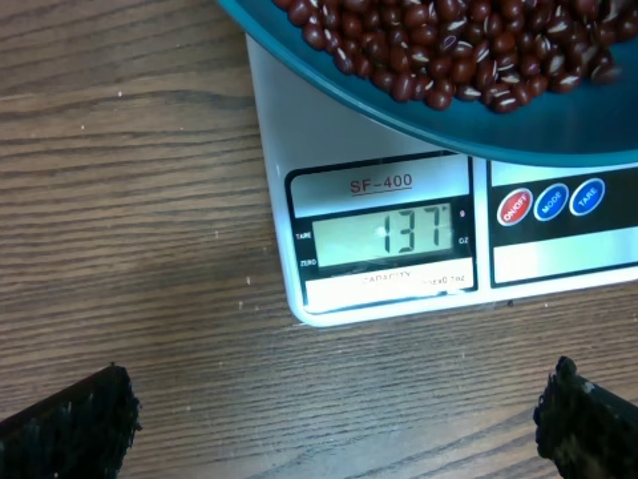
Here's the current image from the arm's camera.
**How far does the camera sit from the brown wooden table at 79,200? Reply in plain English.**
About 176 millimeters.

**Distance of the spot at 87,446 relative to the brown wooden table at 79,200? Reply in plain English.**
They're about 119 millimeters apart.

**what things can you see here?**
digital scale, blue bowl, reddish-brown beans, wooden surface, black gripper fingers

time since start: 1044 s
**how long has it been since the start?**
it's been 1044 seconds since the start.

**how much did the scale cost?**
can't tell from a photo

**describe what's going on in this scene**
a white digital kitchen scale sits on a brown wood-grain surface, with a blue bowl of small reddish-brown beans over the top of it. its screen shows a reading, and there are red and blue buttons next to it. two black gripper fingers poke in at the bottom corners.

